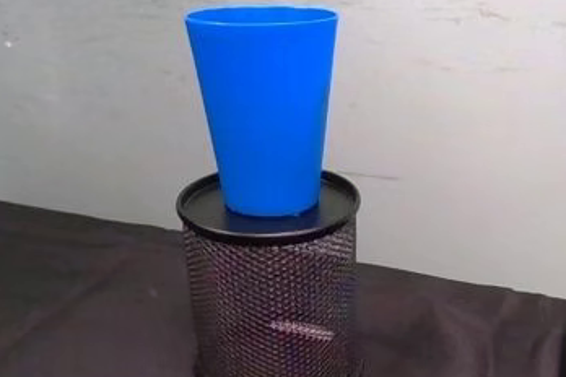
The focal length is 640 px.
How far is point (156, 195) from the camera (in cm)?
85.2
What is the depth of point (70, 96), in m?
0.819
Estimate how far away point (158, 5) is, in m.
0.724
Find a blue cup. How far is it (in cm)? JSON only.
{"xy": [261, 57], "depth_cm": 24.2}
